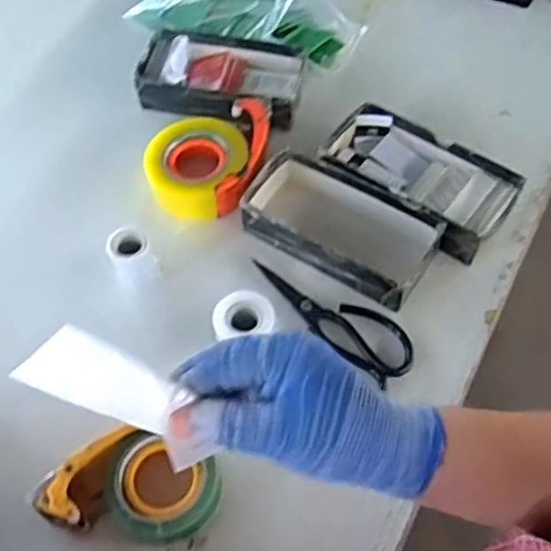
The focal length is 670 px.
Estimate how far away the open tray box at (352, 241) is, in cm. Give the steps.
Endpoints: (254, 183), (423, 273)
Physical size: about 22.7 cm
Size in the image = sqrt((423 - 254)^2 + (273 - 183)^2) = 191 px
Distance from the camera = focal length * physical size / size in the image = 670 * 22.7 / 191 = 79.6 cm
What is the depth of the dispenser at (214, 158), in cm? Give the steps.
Endpoints: (143, 157), (266, 157)
Physical size: about 15.3 cm
Size in the image = 266 - 143 = 123 px
Distance from the camera = focal length * physical size / size in the image = 670 * 15.3 / 123 = 83.3 cm
